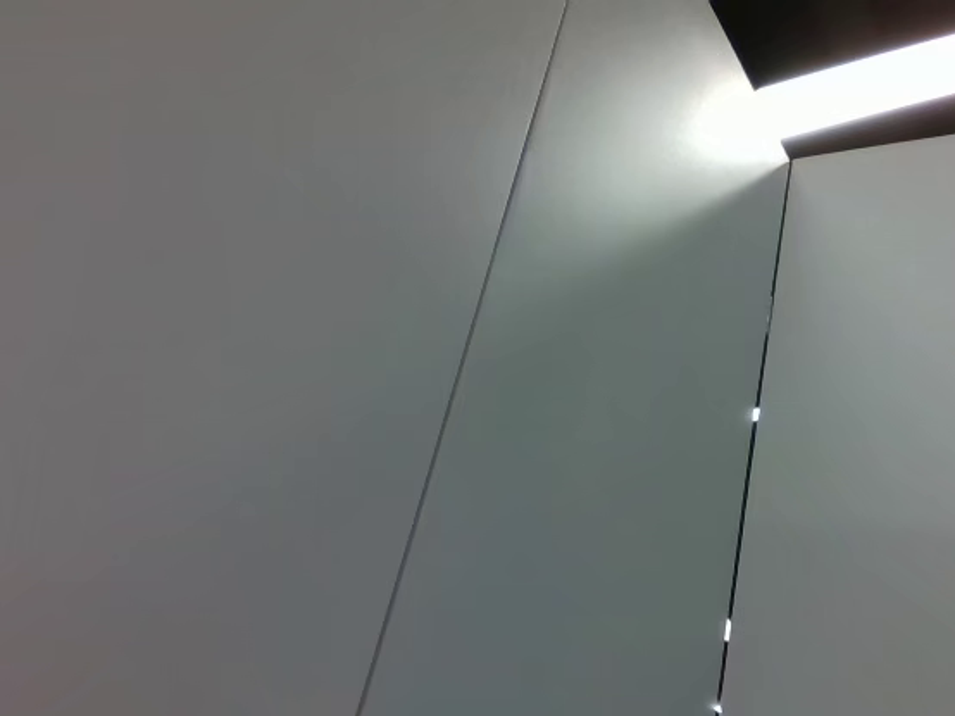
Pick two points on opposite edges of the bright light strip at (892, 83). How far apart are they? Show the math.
Physical size: about 15.0 cm
Opposite edges: (884, 55), (899, 108)
Size in the image = sqrt((899 - 884)^2 + (108 - 55)^2) = 55 px
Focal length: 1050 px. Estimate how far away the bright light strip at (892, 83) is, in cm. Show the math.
Distance = focal length * physical size / size in the image = 1050 * 15.0 / 55 = 286.4 cm
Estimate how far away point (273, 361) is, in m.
0.49
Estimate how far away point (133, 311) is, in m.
0.43
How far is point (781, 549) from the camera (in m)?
0.93
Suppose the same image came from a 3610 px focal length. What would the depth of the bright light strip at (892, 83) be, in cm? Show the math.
Distance = focal length * physical size / size in the image = 3610 * 15.0 / 55 = 984.5 cm
